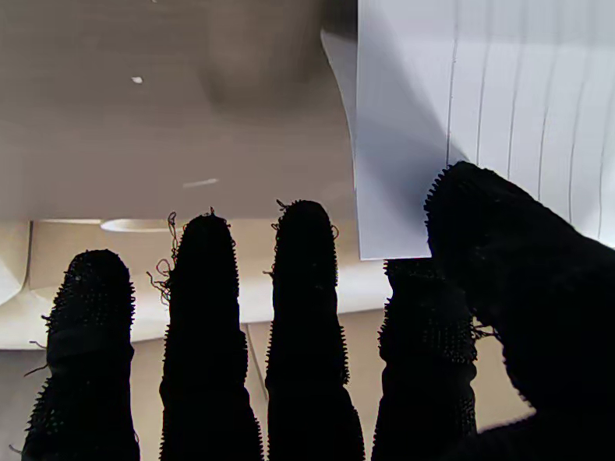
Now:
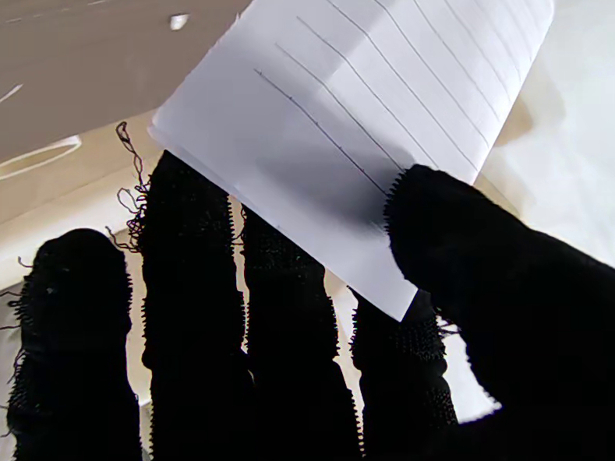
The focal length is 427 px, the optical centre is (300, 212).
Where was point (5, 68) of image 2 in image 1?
[219, 166]
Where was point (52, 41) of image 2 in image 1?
[284, 158]
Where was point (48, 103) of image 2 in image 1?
[230, 197]
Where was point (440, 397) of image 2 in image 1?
on the gripper
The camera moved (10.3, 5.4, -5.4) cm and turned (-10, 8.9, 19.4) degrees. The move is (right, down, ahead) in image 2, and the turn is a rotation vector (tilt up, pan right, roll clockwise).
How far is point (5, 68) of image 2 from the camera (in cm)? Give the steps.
Match in image 1: (219, 166)
Lens distortion: small
Corrected for the turn = (219, 166) rotated by (10, -8.9, -19.4) degrees = (120, 130)
Parallax in x = 120 - 5 = 115 px
Pixels from centre = 120 - 300 = -180 px
Depth = (focal length * move right - pixels from centre * move ahead) / parallax = (427 * 10.3 - (-180) * (-5.4)) / 115 = (4398.1 - 972) / 115 = 3426.1 / 115 = 29.8 cm
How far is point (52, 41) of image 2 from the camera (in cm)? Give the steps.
Match in image 1: (284, 158)
Lens distortion: small
Corrected for the turn = (284, 158) rotated by (10, -8.9, -19.4) degrees = (185, 100)
Parallax in x = 185 - 52 = 133 px
Pixels from centre = 185 - 300 = -115 px
Depth = (focal length * move right - pixels from centre * move ahead) / parallax = (427 * 10.3 - (-115) * (-5.4)) / 133 = (4398.1 - 621) / 133 = 3777.1 / 133 = 28.4 cm
